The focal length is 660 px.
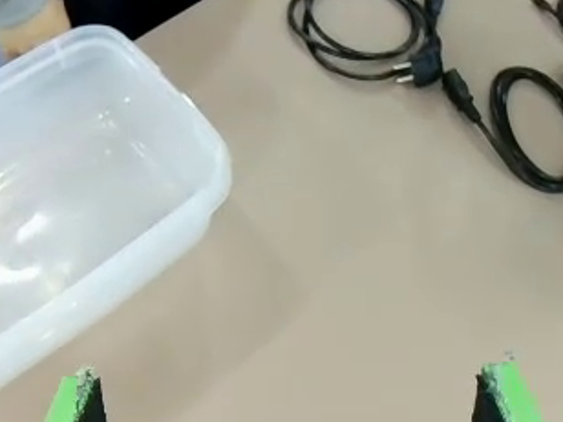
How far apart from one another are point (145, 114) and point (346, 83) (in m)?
0.227

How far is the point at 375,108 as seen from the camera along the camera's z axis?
0.676m

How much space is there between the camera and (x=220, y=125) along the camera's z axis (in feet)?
2.139

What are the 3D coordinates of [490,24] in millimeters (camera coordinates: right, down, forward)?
(251, -225, 750)

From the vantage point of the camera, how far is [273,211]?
2.007ft

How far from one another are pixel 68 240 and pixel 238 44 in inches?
11.13

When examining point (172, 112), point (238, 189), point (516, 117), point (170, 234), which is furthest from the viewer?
point (516, 117)

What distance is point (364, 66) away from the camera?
2.298ft

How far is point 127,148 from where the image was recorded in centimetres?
62.0

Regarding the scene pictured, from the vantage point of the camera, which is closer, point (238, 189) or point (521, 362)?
point (521, 362)

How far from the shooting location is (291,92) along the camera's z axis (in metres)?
0.678

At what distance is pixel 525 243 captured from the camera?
61.7 centimetres

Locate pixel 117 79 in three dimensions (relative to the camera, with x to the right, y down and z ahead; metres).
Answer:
(-0.146, -0.117, 0.571)

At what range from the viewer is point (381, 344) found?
0.561 metres

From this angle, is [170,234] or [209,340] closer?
[170,234]

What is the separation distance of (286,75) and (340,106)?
0.068 m

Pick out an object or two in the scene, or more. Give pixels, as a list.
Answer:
- cables [541, 119]

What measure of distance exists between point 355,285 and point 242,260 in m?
0.103
